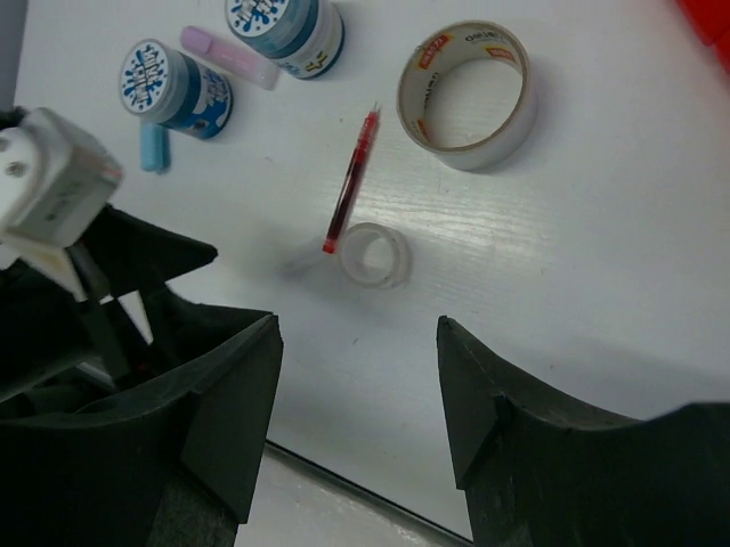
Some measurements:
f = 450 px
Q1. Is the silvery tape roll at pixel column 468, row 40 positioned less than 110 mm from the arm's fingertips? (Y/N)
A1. N.

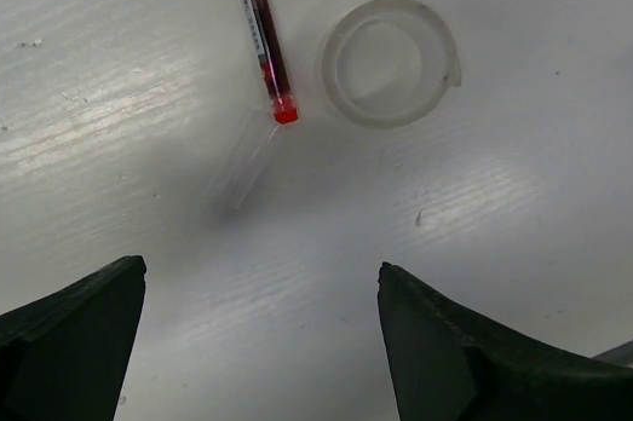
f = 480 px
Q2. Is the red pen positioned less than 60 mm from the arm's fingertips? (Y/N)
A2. N.

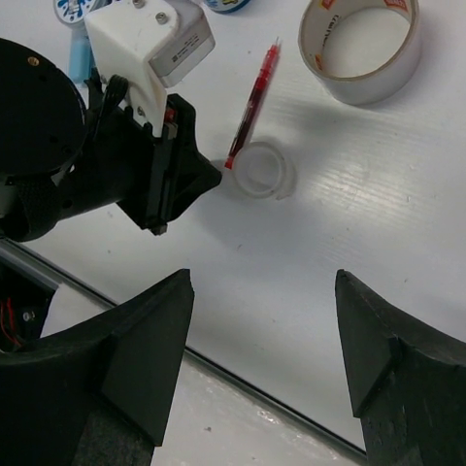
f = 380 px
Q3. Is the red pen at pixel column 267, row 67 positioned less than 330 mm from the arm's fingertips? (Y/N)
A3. Y.

